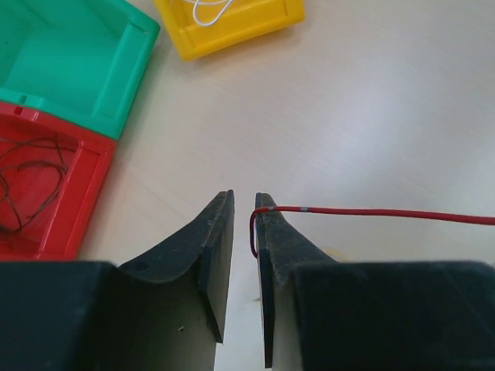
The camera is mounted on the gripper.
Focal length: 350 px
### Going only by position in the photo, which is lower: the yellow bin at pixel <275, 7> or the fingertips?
In the photo, the fingertips appear lower than the yellow bin at pixel <275, 7>.

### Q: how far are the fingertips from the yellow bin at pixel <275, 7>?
About 8.4 inches straight-line.

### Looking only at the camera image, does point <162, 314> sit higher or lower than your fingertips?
Point <162, 314> is lower in the camera image.

